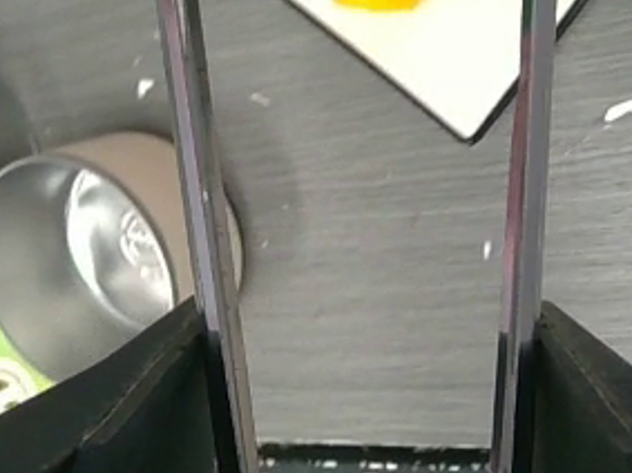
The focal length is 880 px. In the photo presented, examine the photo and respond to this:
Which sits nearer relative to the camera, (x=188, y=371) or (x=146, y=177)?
(x=188, y=371)

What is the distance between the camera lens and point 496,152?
361mm

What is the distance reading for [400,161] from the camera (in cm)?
38.2

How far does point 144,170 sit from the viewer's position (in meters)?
0.392

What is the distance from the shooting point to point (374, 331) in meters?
0.414

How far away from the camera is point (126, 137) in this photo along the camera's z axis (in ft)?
1.383

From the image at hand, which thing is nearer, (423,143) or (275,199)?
(423,143)

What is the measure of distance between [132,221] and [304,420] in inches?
5.23

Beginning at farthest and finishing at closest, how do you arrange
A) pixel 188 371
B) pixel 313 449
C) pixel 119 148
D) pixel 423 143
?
pixel 313 449 > pixel 119 148 > pixel 423 143 > pixel 188 371

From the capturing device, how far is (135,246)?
1.501 ft

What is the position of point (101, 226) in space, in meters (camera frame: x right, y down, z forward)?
(-0.110, -0.006, 0.464)

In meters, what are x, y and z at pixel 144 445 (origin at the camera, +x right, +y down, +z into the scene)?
(-0.018, 0.022, 0.096)

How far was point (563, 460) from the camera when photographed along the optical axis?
4.05 inches

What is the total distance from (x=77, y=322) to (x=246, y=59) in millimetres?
164

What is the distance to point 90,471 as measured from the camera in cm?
8.0

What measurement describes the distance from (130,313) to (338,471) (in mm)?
136

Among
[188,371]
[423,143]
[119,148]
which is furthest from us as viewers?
[119,148]

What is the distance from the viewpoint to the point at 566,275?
1.190ft

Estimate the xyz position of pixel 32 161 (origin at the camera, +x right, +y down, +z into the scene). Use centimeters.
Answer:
(-12.3, -3.3, 39.3)

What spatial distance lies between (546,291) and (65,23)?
26.7 cm

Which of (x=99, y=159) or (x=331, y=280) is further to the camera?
(x=331, y=280)

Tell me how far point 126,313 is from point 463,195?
20.0 centimetres

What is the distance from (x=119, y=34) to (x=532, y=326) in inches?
13.70
